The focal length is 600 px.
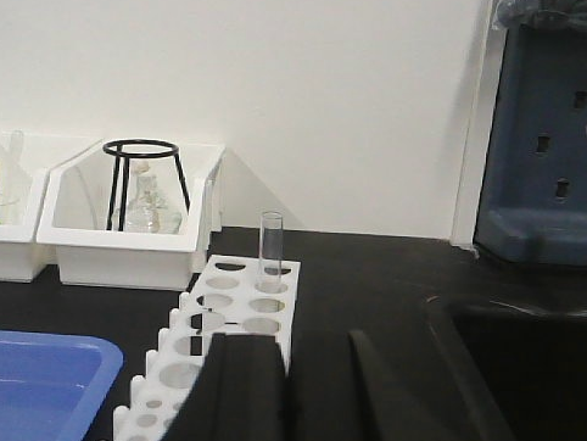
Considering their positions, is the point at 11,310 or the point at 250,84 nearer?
the point at 11,310

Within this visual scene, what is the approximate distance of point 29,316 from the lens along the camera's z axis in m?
0.551

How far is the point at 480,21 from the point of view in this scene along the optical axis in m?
0.738

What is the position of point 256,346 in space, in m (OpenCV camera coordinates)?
(-0.007, 0.023, 0.107)

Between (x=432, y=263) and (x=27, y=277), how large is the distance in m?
0.456

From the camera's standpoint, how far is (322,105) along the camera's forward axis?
77.0 cm

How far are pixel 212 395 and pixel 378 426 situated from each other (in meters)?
0.026

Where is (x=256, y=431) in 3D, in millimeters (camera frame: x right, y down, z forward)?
(-5, 29, 83)

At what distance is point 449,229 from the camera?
2.696 feet

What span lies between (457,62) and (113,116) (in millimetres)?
440

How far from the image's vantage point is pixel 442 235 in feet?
2.702

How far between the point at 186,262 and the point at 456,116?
40.0 cm

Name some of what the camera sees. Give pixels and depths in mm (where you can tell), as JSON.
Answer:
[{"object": "small glass flask", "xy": [147, 204]}, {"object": "white rack", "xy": [201, 322], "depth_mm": 366}, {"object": "dark sink", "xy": [553, 369], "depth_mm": 634}, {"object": "blue pegboard panel", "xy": [553, 126], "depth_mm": 749}]

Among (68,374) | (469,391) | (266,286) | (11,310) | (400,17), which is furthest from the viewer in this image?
(400,17)

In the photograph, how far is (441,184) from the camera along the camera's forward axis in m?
0.802

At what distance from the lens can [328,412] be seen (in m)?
0.091

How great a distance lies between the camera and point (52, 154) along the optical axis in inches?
30.52
